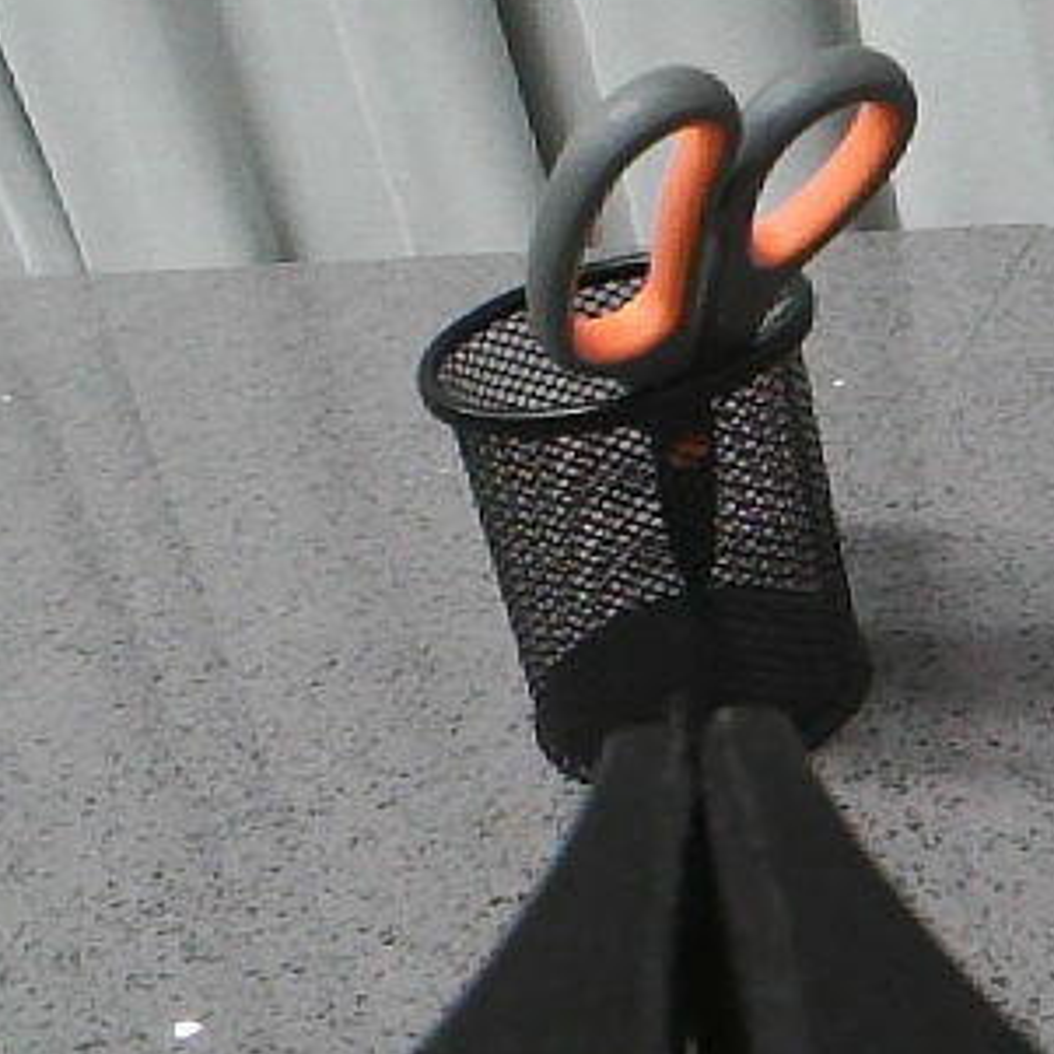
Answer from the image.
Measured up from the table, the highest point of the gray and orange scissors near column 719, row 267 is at 6 inches.
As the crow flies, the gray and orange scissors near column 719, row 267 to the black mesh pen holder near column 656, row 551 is 3 inches.
